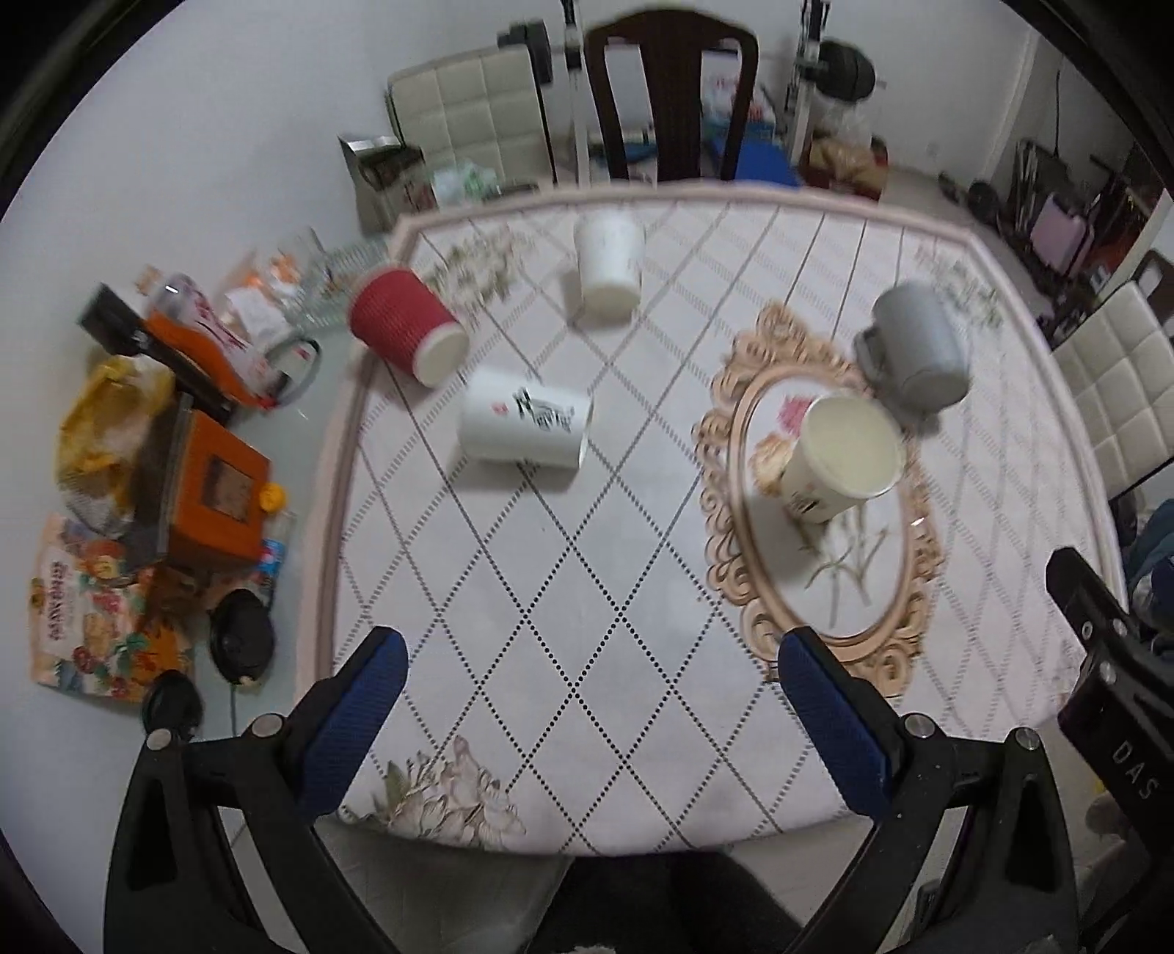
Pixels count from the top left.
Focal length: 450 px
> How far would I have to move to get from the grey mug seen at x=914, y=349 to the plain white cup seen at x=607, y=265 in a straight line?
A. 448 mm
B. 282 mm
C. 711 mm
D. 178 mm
B.
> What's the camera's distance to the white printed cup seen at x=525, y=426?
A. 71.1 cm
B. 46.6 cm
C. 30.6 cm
C.
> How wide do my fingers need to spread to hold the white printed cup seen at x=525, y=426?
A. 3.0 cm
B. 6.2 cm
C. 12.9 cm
B.
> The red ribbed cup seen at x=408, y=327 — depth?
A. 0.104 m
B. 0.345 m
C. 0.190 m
B.
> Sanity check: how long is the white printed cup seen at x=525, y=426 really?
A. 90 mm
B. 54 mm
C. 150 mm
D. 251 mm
A.
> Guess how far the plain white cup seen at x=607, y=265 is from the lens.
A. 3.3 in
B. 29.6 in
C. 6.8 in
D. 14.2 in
D.
